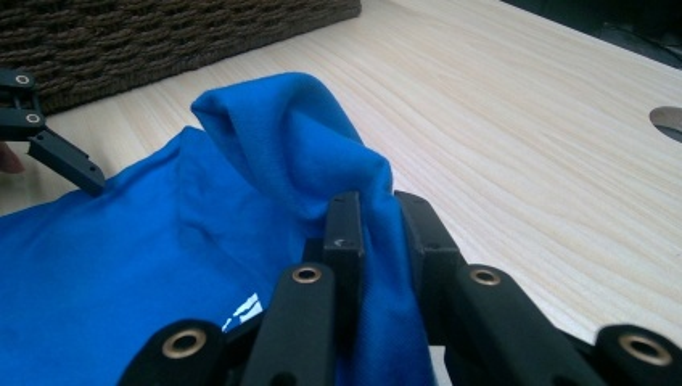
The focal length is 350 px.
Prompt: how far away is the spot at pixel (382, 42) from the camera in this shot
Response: About 0.34 metres.

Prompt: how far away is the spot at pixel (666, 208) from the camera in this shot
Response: About 0.21 metres.

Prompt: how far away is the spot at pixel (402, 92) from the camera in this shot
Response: About 0.28 metres.

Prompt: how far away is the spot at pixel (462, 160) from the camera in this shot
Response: About 0.23 metres.

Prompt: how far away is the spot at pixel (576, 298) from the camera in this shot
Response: About 0.17 metres.

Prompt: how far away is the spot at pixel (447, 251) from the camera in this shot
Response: About 0.07 metres.

